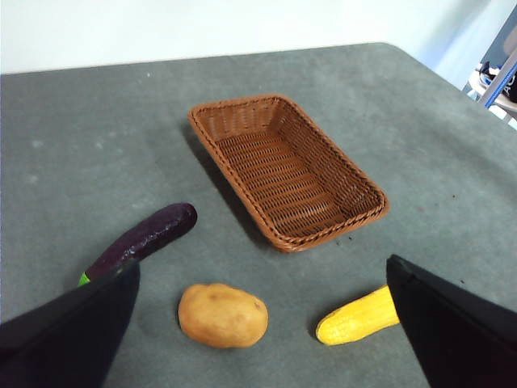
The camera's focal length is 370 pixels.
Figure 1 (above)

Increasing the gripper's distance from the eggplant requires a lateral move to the right.
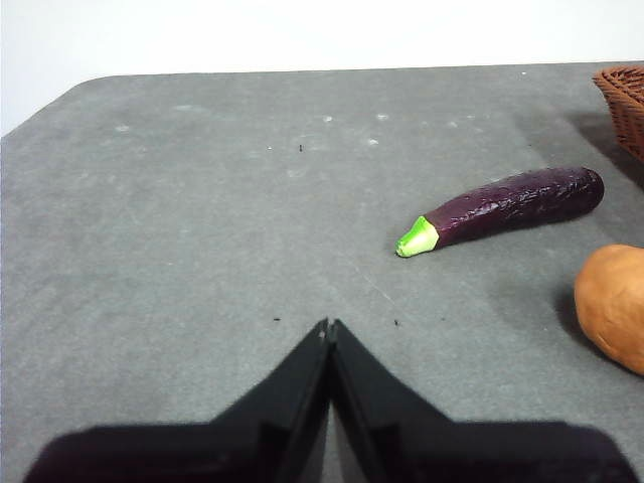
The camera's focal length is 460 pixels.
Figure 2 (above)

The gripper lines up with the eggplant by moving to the right.
